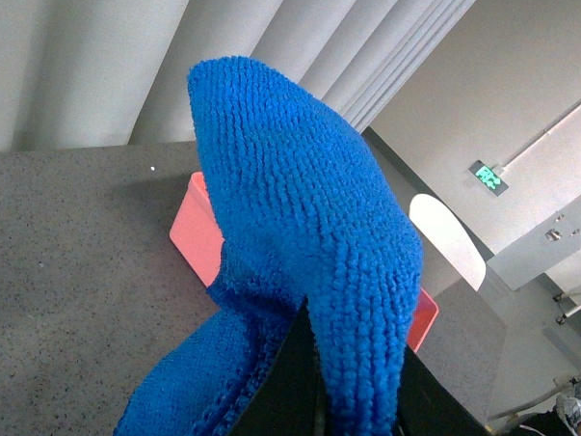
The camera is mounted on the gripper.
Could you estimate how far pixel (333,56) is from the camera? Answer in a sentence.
I'd say 0.731 m.
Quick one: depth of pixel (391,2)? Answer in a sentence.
It's about 0.679 m away.
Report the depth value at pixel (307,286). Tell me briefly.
Close to 0.078 m.
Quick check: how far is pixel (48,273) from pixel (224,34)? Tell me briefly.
About 0.364 m, straight-line.
